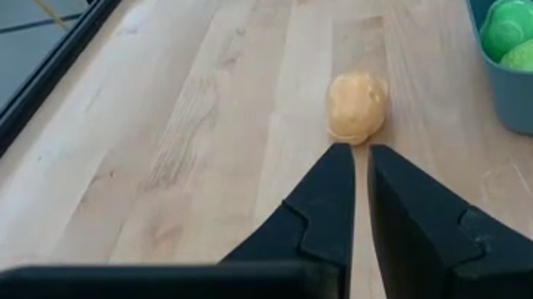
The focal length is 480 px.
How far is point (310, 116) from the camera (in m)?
0.370
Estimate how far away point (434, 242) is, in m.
0.064
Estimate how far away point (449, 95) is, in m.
0.350
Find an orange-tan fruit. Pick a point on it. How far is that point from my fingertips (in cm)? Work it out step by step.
Where the fingertips would meet: at (363, 169), depth ≈ 11.0 cm
Orange-tan fruit: at (359, 105), depth ≈ 31.6 cm
Forward = object depth − fingertip depth = 31.6 − 11.0 = 20.6 cm
Right of the fingertips ≈ 1.6 cm
Down from the fingertips ≈ -0.6 cm
Straight-line distance = √(forward² + right² + down²) = √(20.6² + 1.6² + (-0.6)²) = 20.7 cm
